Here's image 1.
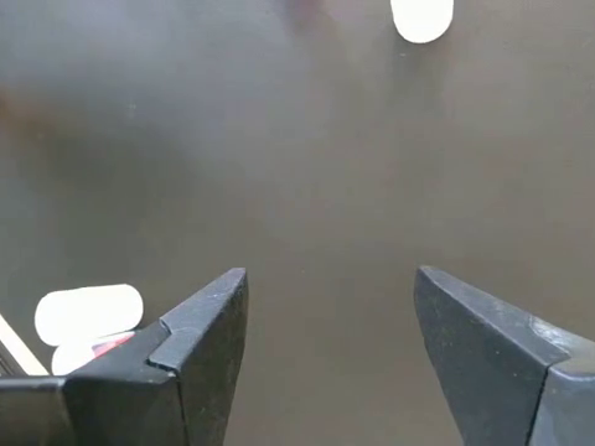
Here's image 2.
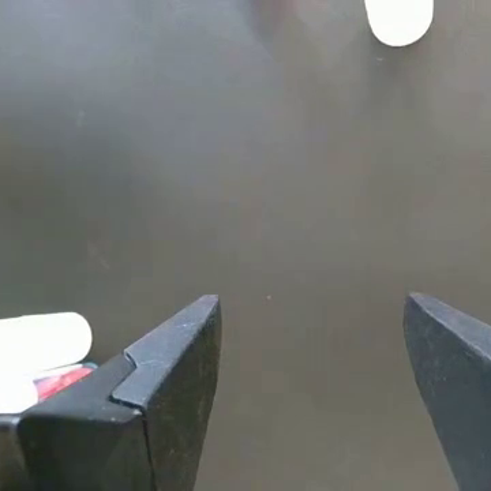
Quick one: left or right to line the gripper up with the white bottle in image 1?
right
